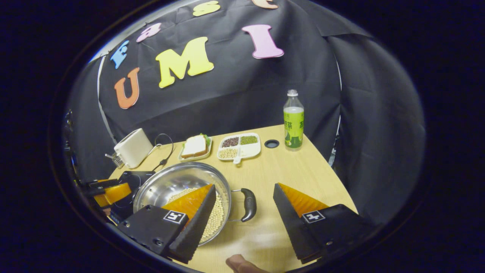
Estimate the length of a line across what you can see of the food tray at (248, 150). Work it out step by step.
Physical size ≈ 16.6 cm
Edges: (217, 152), (260, 145)
Size in the image = √((260 − 217)² + (152 − 145)²) = 44 px
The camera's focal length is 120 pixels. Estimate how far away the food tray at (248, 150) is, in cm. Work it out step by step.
Distance from the camera = focal length × physical size / size in the image = 120 × 16.6 / 44 = 45.3 cm
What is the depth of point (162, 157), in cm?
51.0
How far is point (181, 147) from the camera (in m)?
0.570
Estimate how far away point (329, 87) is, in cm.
53.1
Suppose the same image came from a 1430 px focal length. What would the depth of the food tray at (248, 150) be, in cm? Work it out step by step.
Distance from the camera = focal length × physical size / size in the image = 1430 × 16.6 / 44 = 539.5 cm
